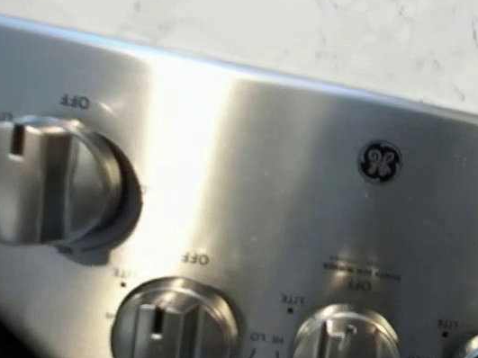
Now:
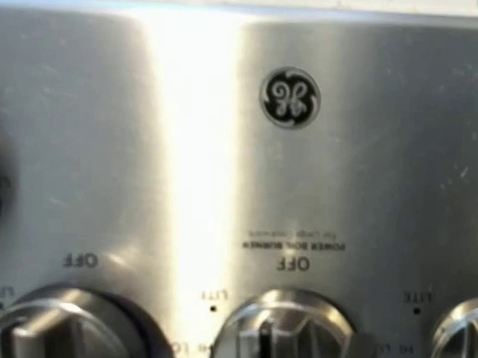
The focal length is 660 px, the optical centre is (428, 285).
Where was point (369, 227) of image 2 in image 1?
[420, 265]
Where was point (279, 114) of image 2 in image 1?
[370, 173]
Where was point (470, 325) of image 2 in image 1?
out of view
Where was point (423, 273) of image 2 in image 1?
[454, 306]
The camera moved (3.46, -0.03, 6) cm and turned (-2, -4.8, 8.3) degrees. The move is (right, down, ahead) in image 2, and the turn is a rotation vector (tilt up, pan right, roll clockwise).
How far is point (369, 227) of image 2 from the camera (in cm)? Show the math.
Same point in image 1: (420, 265)
Lens distortion: small
Corrected for the turn = (420, 265) rotated by (2, 4.8, -8.3) degrees = (471, 239)
Shift in x = 471 - 369 = 102 px
Pixels from centre = 471 - 428 = 43 px
Depth = (focal length × move right - pixels from centre × move ahead) / shift = (660 × 3.46 - 43 × 6) / 102 = (2283.6 - 258) / 102 = 2025.6 / 102 = 19.9 cm
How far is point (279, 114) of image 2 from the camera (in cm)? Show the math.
Same point in image 1: (370, 173)
Lens distortion: small
Corrected for the turn = (370, 173) rotated by (2, 4.8, -8.3) degrees = (408, 155)
Shift in x = 408 - 279 = 129 px
Pixels from centre = 408 - 428 = -20 px
Depth = (focal length × move right - pixels from centre × move ahead) / shift = (660 × 3.46 - (-20) × 6) / 129 = (2283.6 - (-120)) / 129 = 2403.6 / 129 = 18.6 cm
